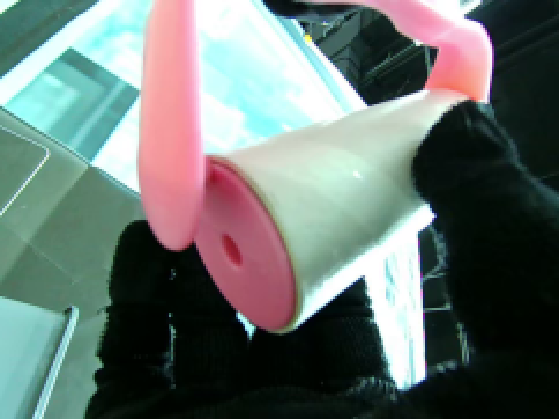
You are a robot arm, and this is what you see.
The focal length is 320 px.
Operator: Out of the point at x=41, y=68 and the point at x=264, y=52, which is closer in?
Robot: point at x=41, y=68
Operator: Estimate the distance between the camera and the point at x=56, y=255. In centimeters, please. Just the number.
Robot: 42.6
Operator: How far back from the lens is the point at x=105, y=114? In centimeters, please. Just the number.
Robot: 54.7
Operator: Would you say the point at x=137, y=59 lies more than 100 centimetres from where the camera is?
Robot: no
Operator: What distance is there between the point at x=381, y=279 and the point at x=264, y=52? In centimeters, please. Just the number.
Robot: 72.0
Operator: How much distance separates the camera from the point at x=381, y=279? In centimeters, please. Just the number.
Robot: 87.9
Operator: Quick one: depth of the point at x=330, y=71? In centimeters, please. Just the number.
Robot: 99.1
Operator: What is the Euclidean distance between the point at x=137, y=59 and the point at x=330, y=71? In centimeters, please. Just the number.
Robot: 58.0
